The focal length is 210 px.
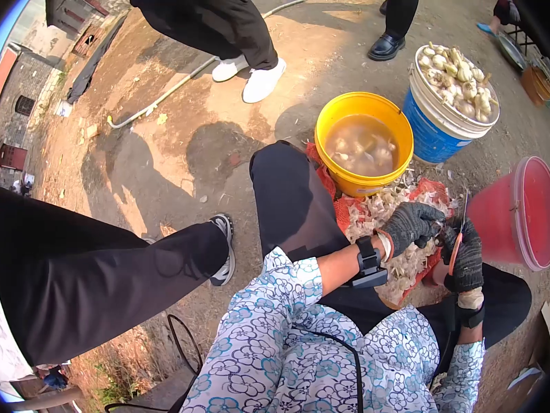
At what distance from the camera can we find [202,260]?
56.8cm

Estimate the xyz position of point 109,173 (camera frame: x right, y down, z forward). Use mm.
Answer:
(-1307, -274, 1292)

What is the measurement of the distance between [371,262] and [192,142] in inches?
39.01

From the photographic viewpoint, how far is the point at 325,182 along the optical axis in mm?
688

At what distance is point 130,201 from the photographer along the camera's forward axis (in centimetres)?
111.7

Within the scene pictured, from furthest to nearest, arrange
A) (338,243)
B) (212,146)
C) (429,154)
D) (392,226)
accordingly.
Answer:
(212,146)
(429,154)
(338,243)
(392,226)

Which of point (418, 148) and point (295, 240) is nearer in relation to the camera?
point (295, 240)

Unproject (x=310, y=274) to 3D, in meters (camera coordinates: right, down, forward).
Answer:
(0.051, 0.096, 0.288)

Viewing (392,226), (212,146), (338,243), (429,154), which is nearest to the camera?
(392,226)

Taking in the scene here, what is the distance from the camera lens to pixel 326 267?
0.960ft

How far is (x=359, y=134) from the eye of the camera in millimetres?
597

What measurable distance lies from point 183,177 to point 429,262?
1.107m

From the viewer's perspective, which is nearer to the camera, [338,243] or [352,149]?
[338,243]

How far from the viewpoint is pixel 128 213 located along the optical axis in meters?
1.119

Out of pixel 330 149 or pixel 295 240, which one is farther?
pixel 330 149

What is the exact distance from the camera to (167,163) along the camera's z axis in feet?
3.427

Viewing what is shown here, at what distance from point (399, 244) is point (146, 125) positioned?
152.9 cm

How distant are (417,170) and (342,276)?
61.3cm

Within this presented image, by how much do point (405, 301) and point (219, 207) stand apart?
0.811 metres

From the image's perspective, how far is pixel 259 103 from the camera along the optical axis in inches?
35.47

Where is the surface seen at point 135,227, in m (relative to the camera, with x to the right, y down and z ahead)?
(-0.824, 0.121, 1.059)

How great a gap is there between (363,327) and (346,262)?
0.362 feet

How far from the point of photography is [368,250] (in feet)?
0.952
